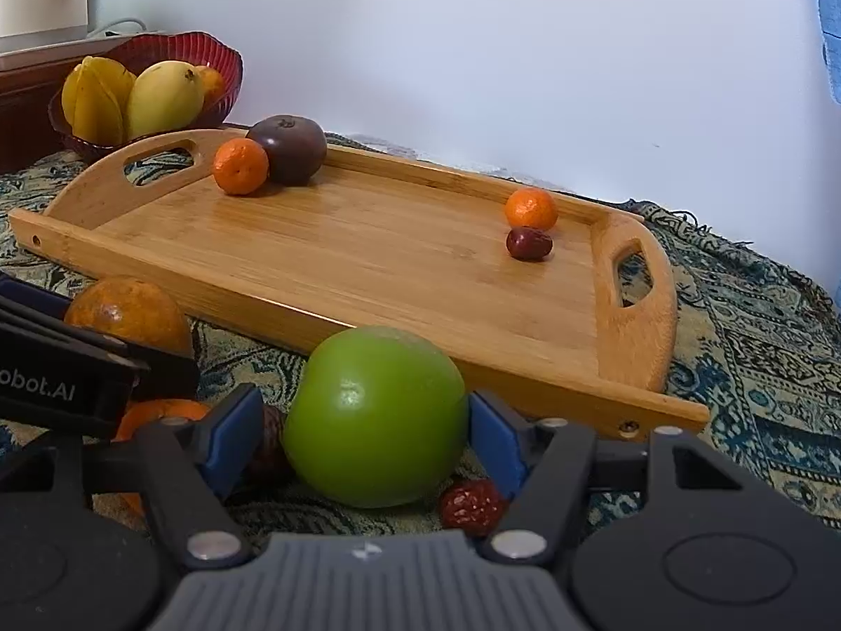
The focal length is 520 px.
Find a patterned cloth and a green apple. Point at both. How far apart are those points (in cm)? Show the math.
Patterned cloth: pixel (766, 352), depth ≈ 26.2 cm
Green apple: pixel (376, 428), depth ≈ 12.1 cm
Gap in the image plane ≈ 25.3 cm
Depth gap = 26.2 - 12.1 = 14.1 cm
Total distance = √(gap in the image plane² + depth gap²) = √(25.3² + 14.1²) = 29.0 cm
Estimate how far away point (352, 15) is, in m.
0.607
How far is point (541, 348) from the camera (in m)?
0.234
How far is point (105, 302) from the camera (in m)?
0.171
